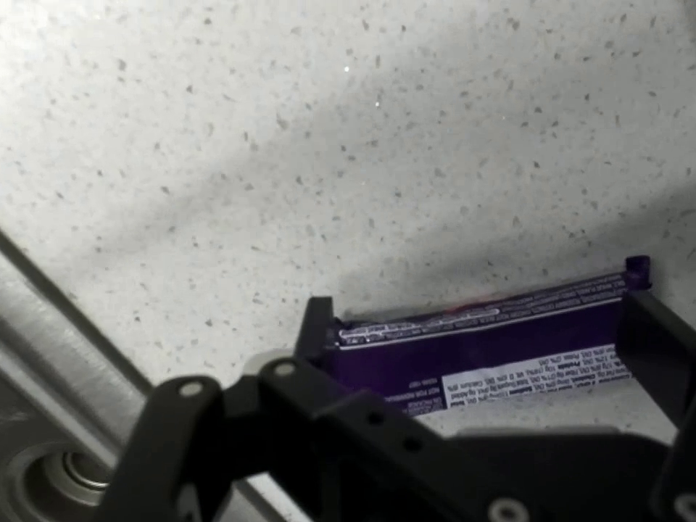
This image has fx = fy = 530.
[INFO] viewer distance to the purple packet seen at column 488, row 344: 19 cm
[INFO] camera depth of the spot at pixel column 21, row 330: 21 cm
[INFO] the spot at pixel column 300, row 112 distance from viewpoint: 18 cm
[INFO] lens-to-spot at pixel column 268, row 48 distance: 17 cm
[INFO] the spot at pixel column 308, row 286 depth from viewpoint: 20 cm
[INFO] the spot at pixel column 66, row 243 distance from lens: 20 cm
[INFO] farthest of the spot at pixel column 87, row 467 and the spot at pixel column 385, row 214: the spot at pixel column 87, row 467
